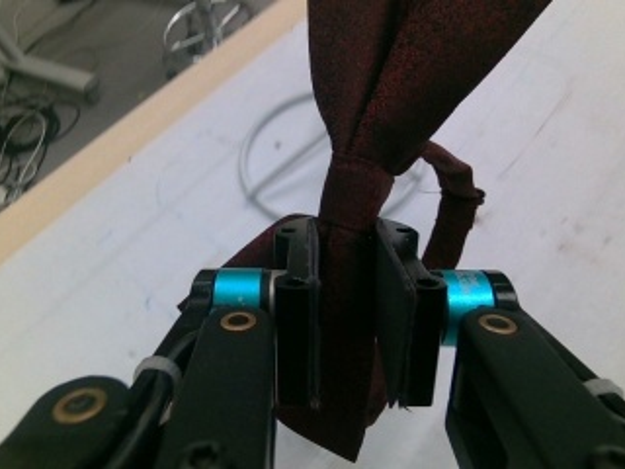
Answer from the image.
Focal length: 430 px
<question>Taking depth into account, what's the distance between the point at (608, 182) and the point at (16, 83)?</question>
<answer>Approximately 188.3 cm.</answer>
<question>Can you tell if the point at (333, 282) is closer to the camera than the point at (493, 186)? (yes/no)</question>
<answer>yes</answer>
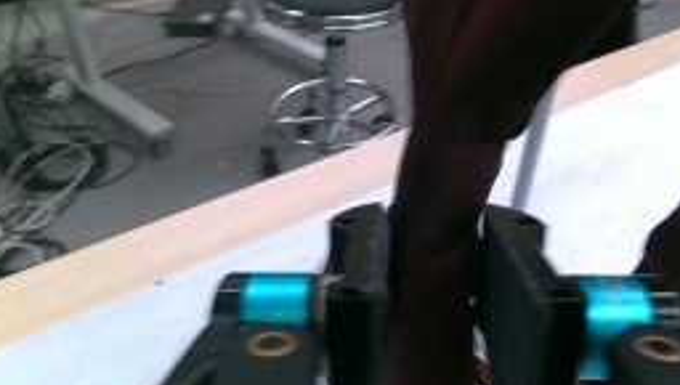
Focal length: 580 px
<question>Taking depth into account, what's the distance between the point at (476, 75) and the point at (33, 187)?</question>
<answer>Approximately 156.8 cm.</answer>
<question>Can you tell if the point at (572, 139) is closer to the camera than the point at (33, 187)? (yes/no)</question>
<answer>yes</answer>
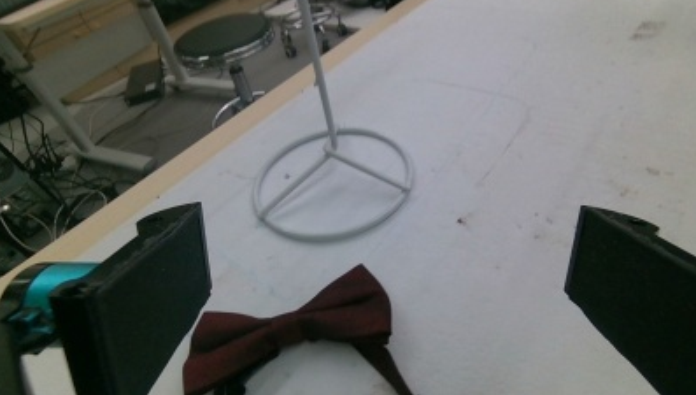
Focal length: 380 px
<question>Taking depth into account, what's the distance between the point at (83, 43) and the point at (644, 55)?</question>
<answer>Approximately 184.8 cm.</answer>
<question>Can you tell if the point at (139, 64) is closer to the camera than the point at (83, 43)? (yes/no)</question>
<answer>no</answer>
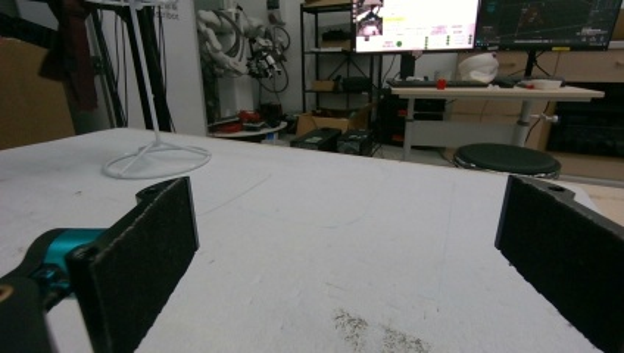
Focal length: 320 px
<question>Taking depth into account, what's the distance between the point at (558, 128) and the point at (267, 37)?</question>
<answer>Approximately 237.3 cm.</answer>
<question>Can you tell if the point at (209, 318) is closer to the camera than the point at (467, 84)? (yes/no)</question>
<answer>yes</answer>
